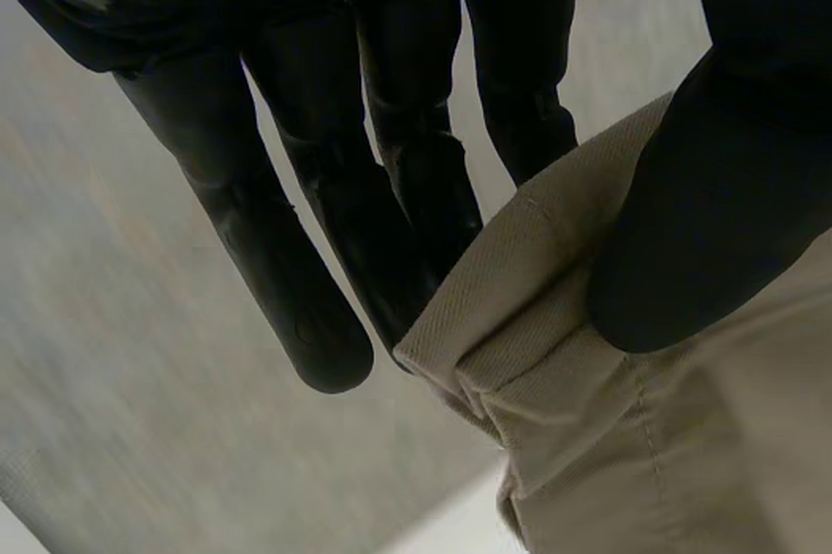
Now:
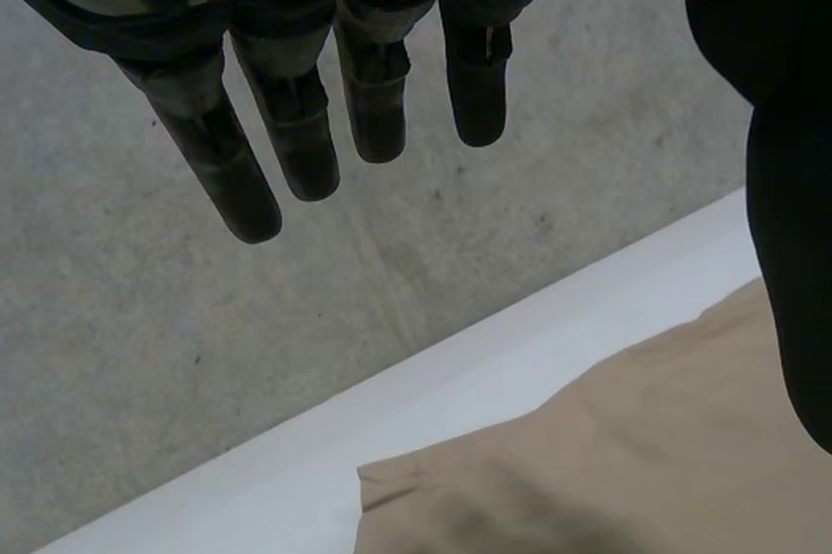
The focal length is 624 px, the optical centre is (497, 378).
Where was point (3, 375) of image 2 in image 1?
[257, 477]
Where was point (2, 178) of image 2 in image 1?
[239, 319]
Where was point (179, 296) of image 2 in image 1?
[379, 389]
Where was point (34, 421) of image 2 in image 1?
[282, 511]
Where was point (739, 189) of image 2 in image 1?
out of view
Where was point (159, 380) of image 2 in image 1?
[371, 462]
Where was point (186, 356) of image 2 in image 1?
[390, 439]
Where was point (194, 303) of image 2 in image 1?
[390, 392]
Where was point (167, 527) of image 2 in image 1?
out of view
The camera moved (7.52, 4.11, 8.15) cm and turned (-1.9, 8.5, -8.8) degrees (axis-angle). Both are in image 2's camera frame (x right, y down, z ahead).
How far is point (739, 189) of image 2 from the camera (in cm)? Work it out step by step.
Same point in image 1: out of view, so can't triangulate
Estimated depth ≈ 87.1 cm
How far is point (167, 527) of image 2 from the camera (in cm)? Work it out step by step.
Same point in image 1: out of view, so can't triangulate
Estimated depth ≈ 50.1 cm
